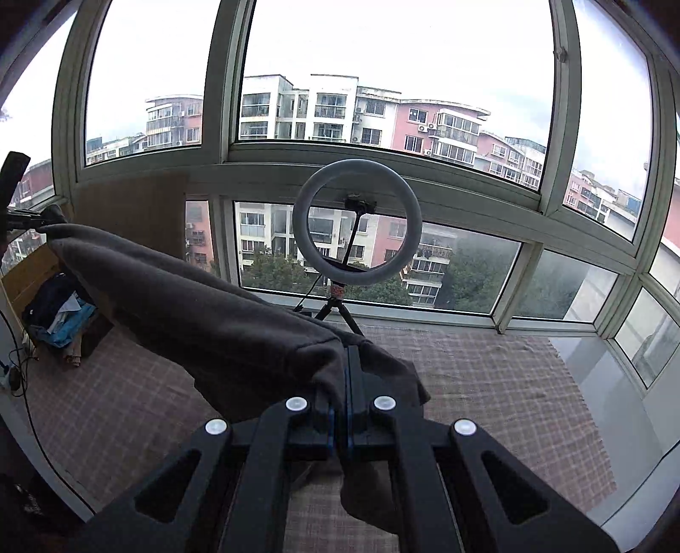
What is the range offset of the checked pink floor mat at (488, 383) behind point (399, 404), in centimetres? approximately 46.2cm
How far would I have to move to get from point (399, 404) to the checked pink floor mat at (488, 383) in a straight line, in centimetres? approximately 61.1cm
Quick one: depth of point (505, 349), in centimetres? approximately 64.9cm
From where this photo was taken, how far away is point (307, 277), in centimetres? approximately 74.8cm
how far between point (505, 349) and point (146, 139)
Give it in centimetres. approximately 120.4cm
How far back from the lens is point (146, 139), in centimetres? approximately 50.0cm
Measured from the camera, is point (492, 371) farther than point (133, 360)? yes
